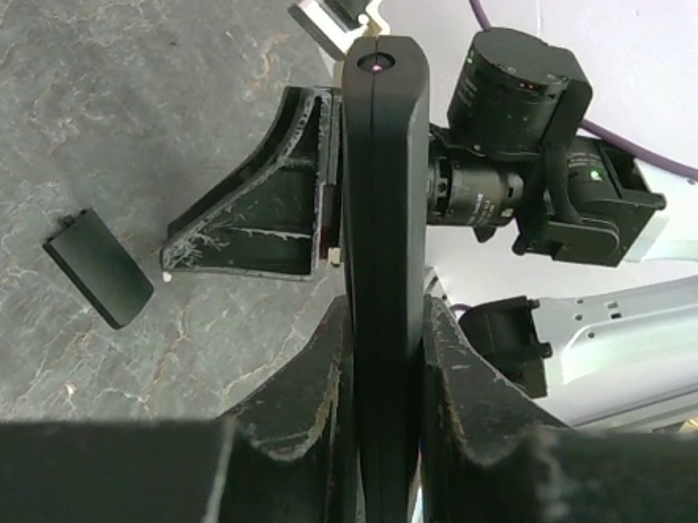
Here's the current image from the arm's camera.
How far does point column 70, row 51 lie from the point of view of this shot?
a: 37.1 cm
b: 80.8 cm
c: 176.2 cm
a: 37.1 cm
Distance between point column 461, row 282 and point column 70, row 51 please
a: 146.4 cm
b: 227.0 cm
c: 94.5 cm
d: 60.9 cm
d: 60.9 cm
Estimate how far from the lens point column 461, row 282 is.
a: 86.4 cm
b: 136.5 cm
a: 86.4 cm
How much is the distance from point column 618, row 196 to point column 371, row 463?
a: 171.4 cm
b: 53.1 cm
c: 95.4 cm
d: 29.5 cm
d: 29.5 cm
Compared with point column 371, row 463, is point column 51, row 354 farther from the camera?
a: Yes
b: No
a: Yes
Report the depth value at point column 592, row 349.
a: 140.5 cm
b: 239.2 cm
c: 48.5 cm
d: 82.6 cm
c: 48.5 cm
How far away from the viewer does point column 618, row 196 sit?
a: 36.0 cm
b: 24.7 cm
a: 36.0 cm
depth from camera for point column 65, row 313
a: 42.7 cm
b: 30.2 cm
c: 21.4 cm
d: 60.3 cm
b: 30.2 cm
